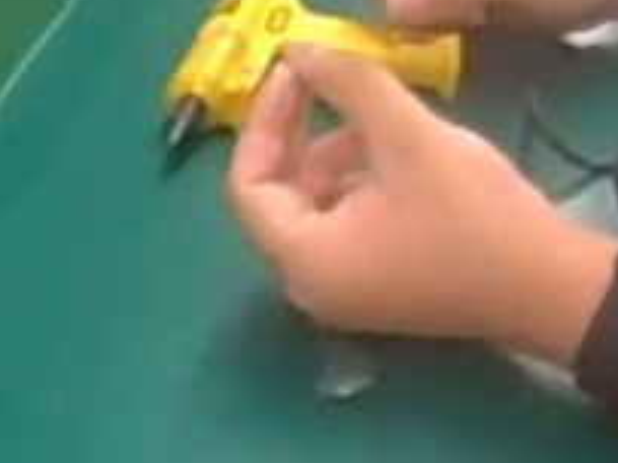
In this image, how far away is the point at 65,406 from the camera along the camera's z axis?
0.643 metres

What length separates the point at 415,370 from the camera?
66.2 cm

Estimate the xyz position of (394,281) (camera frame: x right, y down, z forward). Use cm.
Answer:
(3.1, 1.8, 62.6)

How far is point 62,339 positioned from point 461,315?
0.160 m

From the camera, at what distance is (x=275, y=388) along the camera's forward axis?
0.658 m

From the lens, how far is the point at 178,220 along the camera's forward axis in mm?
750

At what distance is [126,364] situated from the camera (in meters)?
0.665

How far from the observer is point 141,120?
2.718 ft

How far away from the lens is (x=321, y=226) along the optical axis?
63.7 cm

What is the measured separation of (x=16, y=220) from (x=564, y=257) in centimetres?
25.6

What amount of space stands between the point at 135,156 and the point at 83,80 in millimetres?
91

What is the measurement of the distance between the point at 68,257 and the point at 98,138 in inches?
4.05

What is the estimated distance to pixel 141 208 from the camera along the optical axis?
757 millimetres

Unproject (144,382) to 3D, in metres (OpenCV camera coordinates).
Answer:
(-0.062, 0.057, 0.656)

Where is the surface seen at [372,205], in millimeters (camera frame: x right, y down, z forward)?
(23, -9, 633)

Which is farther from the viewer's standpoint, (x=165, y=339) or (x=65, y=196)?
(x=65, y=196)

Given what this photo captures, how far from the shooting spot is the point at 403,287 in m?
0.626

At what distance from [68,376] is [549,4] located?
1.049 feet

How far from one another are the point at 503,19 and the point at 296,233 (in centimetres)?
27.3
